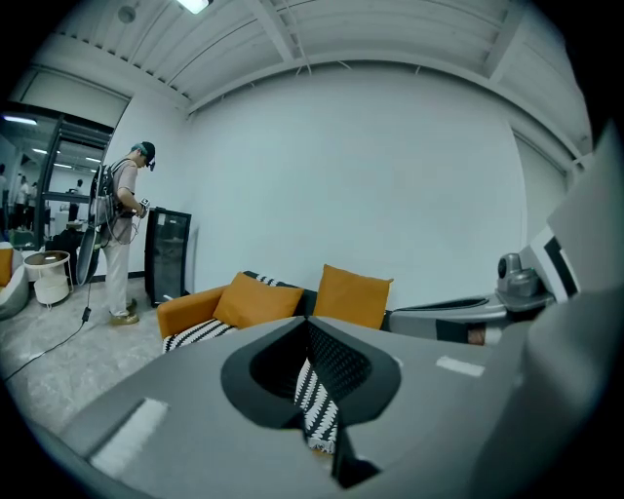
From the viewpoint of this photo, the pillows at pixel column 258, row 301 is 829 millimetres away.
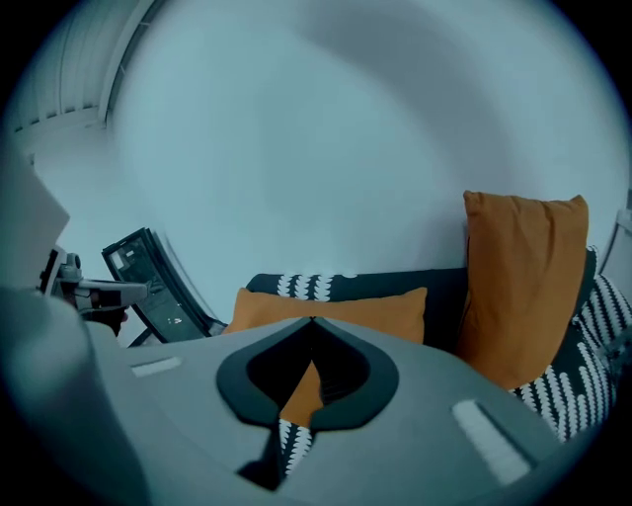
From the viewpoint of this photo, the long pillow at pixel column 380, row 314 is 271 millimetres away.
